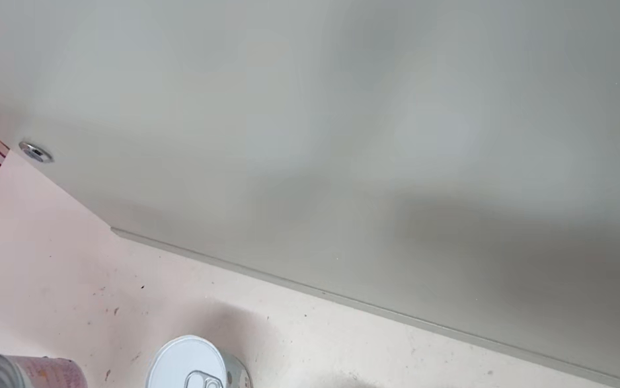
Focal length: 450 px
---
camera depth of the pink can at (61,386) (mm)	299
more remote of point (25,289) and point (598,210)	point (25,289)
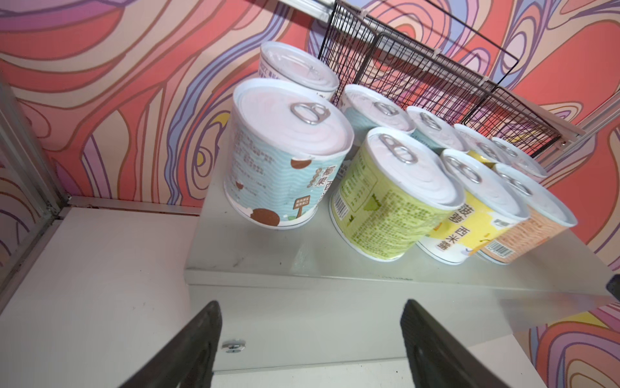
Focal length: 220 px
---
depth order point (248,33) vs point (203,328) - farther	point (248,33)
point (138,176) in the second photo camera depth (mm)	466
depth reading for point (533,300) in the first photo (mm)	264
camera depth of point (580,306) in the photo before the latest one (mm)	252
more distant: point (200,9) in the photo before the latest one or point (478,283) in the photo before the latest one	point (478,283) in the photo before the latest one
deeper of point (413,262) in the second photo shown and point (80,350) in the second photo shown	point (80,350) in the second photo shown
